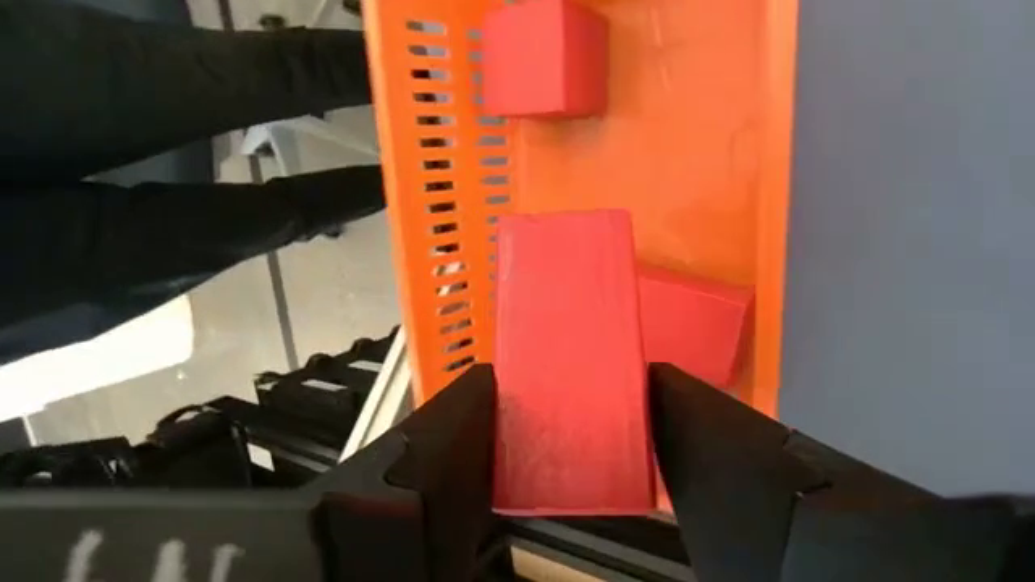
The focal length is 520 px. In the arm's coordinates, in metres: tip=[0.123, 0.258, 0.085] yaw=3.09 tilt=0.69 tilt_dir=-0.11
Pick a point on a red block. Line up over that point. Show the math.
Red block: at (573, 427)
Where the gripper would land: (569, 383)
Offset right in the picture ≈ 0.011 m
Offset up in the picture ≈ 0.002 m
Picture right, in the arm's axes = (cos(yaw), sin(yaw)) = (cos(3.09), sin(3.09)) = (-0.999, 0.052)
Picture up, in the arm's axes = (-sin(yaw), cos(yaw)) = (-0.052, -0.999)
Move = offset right * picture right + offset up * picture up = 0.011 * (-0.999, 0.052) + 0.002 * (-0.052, -0.999) = (-0.011, -0.001) m
Target = tip + move = (0.123, 0.258) + (-0.011, -0.001) = (0.112, 0.257) m
Distance to move = sqrt((-0.011)^2 + (-0.001)^2) = 0.011 m
Lined up before moving (within 0.02 m)? 0.011 < 0.02, so yes
